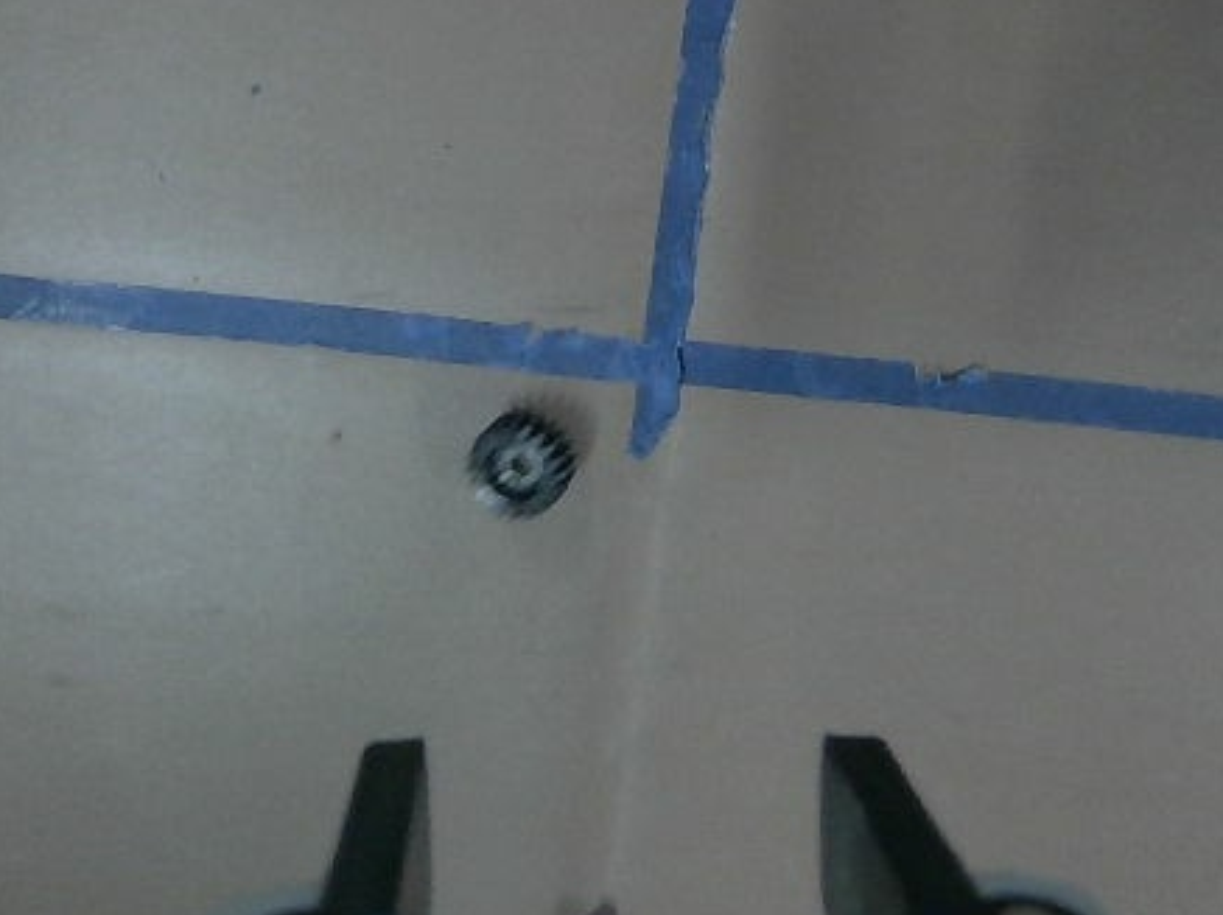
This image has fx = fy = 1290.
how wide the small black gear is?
2.3 cm
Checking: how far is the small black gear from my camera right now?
28.8 cm
